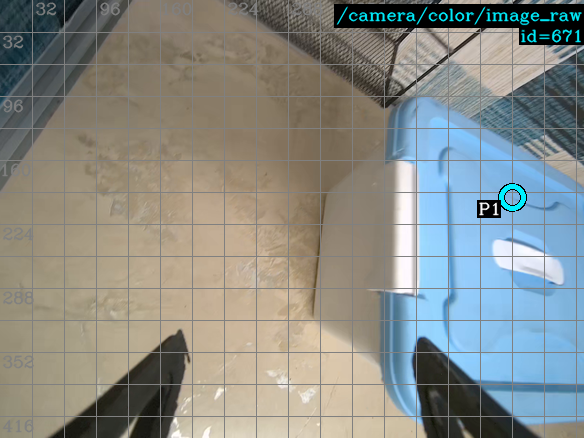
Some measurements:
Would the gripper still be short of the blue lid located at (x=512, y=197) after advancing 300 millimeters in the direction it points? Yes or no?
no
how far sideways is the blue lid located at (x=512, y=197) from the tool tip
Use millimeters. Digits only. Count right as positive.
+221
